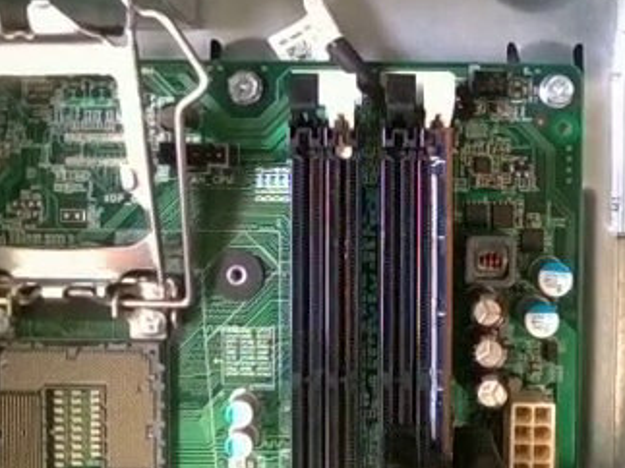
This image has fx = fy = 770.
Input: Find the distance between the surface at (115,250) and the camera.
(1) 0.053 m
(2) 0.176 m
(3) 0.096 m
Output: (2)
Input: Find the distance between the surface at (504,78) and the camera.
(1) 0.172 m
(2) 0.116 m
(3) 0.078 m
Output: (1)
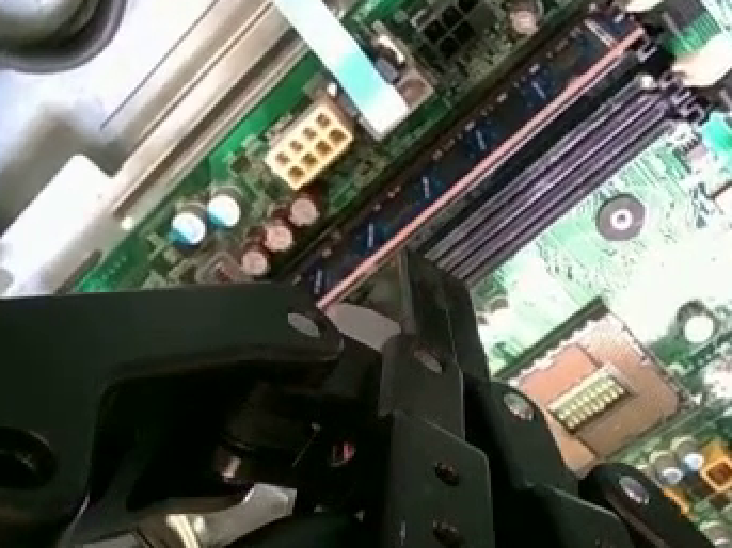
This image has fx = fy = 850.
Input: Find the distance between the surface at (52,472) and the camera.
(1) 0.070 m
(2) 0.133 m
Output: (1)
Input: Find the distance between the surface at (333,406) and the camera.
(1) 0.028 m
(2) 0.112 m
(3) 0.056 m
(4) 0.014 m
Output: (2)
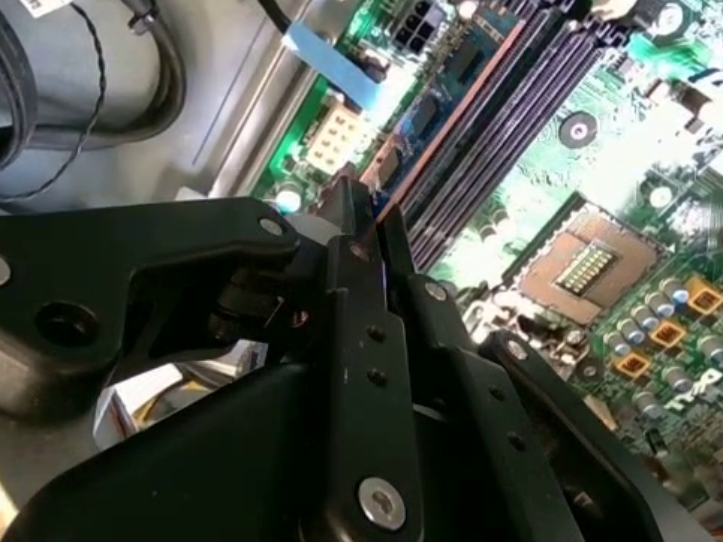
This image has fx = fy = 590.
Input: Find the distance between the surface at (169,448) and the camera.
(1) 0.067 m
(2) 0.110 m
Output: (1)
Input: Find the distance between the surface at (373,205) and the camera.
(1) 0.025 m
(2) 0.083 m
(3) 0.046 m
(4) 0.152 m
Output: (4)
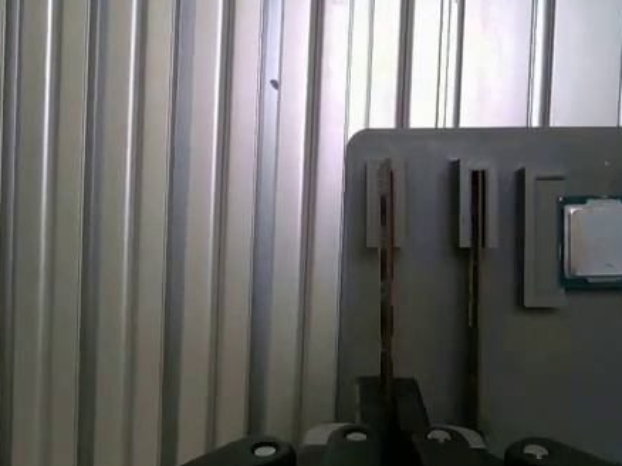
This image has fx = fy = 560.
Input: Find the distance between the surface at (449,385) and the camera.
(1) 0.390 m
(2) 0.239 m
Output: (2)
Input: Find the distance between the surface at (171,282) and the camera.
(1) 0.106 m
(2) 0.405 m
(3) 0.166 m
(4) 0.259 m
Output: (4)
